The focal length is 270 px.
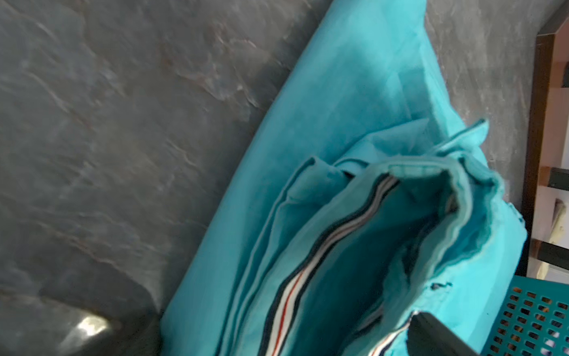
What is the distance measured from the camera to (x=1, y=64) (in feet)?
0.199

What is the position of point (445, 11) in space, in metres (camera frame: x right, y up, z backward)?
(0.102, 0.100, -0.175)

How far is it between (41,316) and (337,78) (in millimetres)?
120

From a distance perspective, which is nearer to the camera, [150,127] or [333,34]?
[150,127]

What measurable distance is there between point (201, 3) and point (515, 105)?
36.5 cm

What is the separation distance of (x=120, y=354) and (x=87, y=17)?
0.081 metres

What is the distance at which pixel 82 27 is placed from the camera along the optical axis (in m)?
0.068

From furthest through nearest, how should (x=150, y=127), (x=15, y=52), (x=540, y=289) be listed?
(x=540, y=289)
(x=150, y=127)
(x=15, y=52)

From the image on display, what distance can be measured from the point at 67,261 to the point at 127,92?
0.049 meters

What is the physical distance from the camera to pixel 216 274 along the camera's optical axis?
3.64 inches

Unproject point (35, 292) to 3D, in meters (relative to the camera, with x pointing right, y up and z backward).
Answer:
(-0.070, -0.030, -0.074)

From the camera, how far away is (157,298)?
0.096 metres

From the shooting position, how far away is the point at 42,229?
72 millimetres

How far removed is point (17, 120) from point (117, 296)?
0.183 feet

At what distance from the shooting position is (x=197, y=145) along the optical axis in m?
0.093

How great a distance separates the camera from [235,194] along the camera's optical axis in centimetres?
9.7

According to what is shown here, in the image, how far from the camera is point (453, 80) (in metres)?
0.201

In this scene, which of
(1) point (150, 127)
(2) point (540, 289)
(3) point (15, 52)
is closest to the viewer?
(3) point (15, 52)

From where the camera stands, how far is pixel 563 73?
365 millimetres

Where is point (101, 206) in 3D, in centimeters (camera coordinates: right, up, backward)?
(-5.5, -0.8, -7.9)

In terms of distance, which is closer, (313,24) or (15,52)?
(15,52)

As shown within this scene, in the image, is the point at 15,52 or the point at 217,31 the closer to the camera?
the point at 15,52

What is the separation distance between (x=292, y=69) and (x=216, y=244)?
0.229 feet
